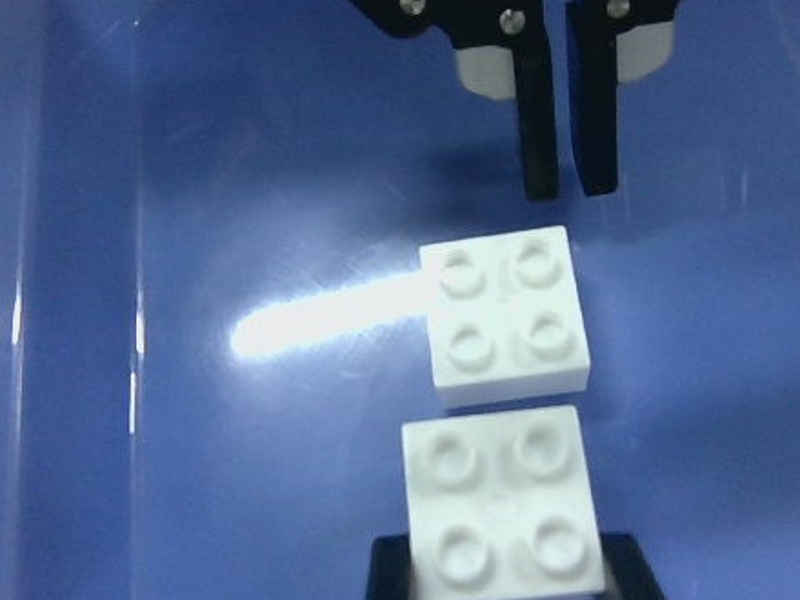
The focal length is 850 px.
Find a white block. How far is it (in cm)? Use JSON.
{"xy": [504, 533], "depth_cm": 13.9}
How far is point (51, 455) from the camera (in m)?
0.17
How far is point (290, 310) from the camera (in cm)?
19.8
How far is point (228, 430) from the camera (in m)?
0.19
